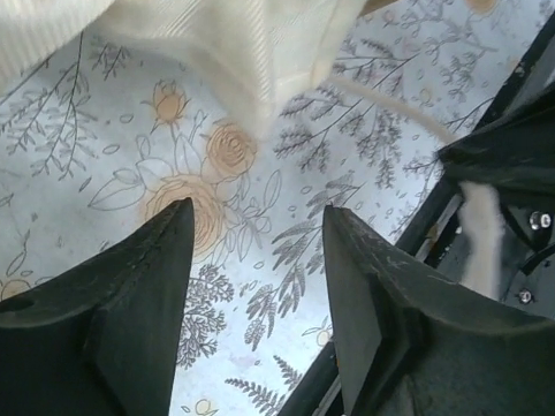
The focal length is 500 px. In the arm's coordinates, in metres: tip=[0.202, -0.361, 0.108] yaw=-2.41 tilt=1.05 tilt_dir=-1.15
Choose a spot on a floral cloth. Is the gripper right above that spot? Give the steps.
Floral cloth: at (109, 140)
Where the gripper would land: (164, 213)
Offset right in the picture ~ -0.026 m
Offset up in the picture ~ 0.033 m
Picture right, in the arm's axes = (cos(yaw), sin(yaw)) = (cos(-2.41), sin(-2.41)) = (-0.744, -0.668)
Picture up, in the arm's axes = (-sin(yaw), cos(yaw)) = (0.668, -0.744)
Move = offset right * picture right + offset up * picture up = -0.026 * (-0.744, -0.668) + 0.033 * (0.668, -0.744) = (0.041, -0.007) m
New position = tip + move = (0.202, -0.361) + (0.041, -0.007) = (0.243, -0.368) m
Length of the move = sqrt(0.041**2 + (-0.007)**2) = 0.042 m
Lined up (within 0.02 m)? 0.042 >= 0.02, so no
